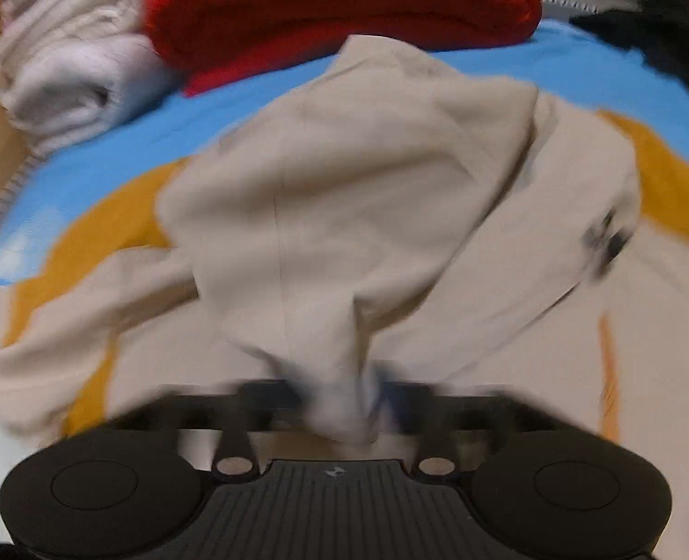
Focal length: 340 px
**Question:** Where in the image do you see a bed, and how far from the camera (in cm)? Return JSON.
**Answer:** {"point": [569, 70], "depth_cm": 33.4}

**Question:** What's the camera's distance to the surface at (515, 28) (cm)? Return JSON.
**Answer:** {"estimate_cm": 35.5}

